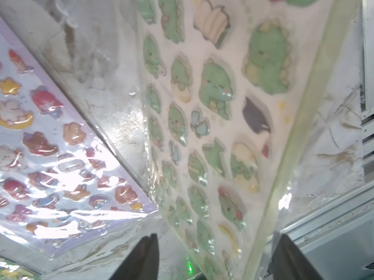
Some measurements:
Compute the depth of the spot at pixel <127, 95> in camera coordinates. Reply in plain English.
The camera is separated from the spot at pixel <127, 95> by 13.8 cm.
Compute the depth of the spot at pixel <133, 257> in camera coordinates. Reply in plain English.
The camera is separated from the spot at pixel <133, 257> by 8.6 cm.
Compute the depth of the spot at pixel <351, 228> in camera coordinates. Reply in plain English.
The camera is separated from the spot at pixel <351, 228> by 30.7 cm.
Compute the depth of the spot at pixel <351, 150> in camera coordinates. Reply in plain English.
The camera is separated from the spot at pixel <351, 150> by 20.5 cm.
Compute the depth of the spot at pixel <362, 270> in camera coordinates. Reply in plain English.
The camera is separated from the spot at pixel <362, 270> by 43.5 cm.
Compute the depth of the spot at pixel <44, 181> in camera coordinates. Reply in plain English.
The camera is separated from the spot at pixel <44, 181> by 16.8 cm.
